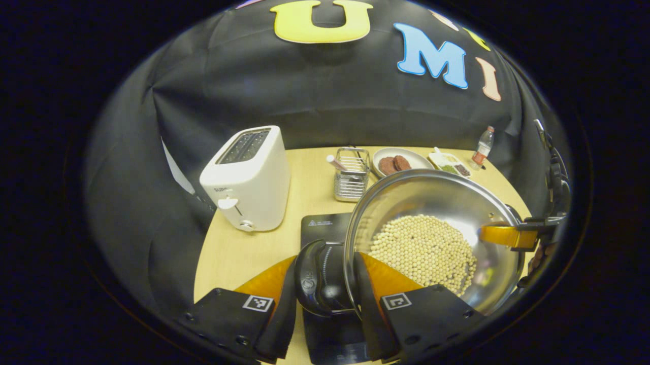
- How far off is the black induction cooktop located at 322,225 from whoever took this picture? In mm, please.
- About 298 millimetres.
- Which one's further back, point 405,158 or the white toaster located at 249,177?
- Point 405,158 lies farther out.
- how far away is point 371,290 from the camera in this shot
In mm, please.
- I'd say 78 millimetres.
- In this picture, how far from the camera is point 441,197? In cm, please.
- About 21.5 centimetres from the camera.
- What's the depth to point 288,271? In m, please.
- 0.107 metres, roughly.
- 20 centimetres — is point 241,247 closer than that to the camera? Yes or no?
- No.
